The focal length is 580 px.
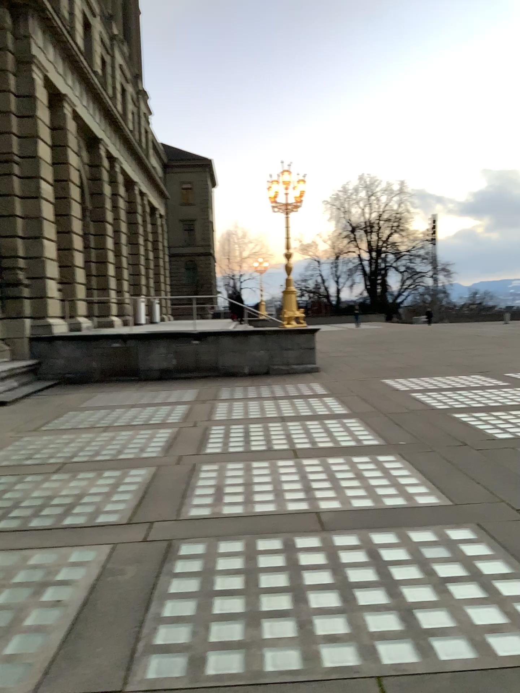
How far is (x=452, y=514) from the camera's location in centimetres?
438

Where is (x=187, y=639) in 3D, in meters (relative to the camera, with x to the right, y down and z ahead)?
(-0.36, 1.51, 2.91)

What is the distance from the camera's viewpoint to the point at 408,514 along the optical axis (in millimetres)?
4418

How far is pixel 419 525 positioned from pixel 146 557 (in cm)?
196

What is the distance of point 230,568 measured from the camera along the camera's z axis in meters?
3.63

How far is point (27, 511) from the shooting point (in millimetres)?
4906

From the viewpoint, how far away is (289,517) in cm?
450

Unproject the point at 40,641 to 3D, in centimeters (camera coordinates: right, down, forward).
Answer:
(-110, 153, 292)

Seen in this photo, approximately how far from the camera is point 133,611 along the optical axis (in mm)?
3182

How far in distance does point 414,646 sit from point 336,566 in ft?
2.97

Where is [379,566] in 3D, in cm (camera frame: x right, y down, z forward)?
(75, 141, 360)

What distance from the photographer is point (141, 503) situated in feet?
16.2

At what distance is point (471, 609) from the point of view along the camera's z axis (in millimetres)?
3066

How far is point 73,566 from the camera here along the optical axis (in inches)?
149
